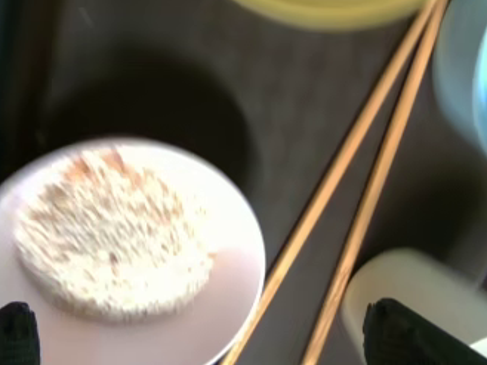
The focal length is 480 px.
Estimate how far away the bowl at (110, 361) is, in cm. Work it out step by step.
True span ≈ 12.4 cm
Opposite edges: (18, 172), (215, 360)
Apparent span = √((215 − 18)² + (360 − 172)²) = 272 px
Distance = focal length × true span ÷ apparent span = 480 × 12.4 ÷ 272 = 21.9 cm
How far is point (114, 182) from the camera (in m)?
0.23
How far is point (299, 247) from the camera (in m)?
0.26
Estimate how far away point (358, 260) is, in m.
0.27
